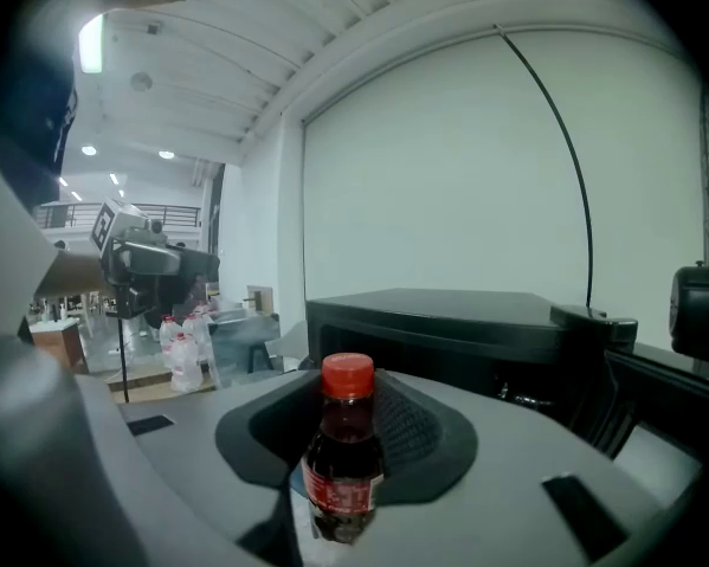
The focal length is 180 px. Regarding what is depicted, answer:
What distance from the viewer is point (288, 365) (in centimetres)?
121.2

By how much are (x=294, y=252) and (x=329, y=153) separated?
825 mm

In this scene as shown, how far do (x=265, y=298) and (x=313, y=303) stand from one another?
128.7 centimetres

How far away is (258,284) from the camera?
1.518 m

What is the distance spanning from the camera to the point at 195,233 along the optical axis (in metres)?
4.723

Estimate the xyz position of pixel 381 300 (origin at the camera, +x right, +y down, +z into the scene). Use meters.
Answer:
(0.045, 0.027, 0.293)

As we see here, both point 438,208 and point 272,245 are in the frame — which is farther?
point 272,245

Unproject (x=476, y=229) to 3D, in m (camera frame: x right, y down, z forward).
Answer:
(0.530, -0.235, 0.677)

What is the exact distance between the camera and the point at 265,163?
1.387m

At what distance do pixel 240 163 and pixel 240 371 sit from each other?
94.85 inches

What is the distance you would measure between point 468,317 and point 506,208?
0.759 meters

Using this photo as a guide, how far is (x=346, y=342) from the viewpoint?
0.309 m

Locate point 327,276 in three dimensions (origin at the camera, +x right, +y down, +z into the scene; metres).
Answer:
(-0.195, -0.051, 1.268)

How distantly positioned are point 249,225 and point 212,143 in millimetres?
1291

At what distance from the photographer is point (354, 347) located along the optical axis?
310 millimetres

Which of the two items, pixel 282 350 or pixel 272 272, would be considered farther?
pixel 272 272

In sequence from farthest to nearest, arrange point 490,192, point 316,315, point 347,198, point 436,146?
point 347,198 > point 436,146 > point 490,192 > point 316,315

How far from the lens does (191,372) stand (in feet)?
3.803

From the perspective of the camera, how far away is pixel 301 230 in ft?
4.634

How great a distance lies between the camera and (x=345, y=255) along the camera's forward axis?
115.1cm

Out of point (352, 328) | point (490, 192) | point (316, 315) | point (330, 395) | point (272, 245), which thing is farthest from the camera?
point (272, 245)

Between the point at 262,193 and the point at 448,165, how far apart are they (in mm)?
1499

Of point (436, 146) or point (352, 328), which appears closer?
point (352, 328)
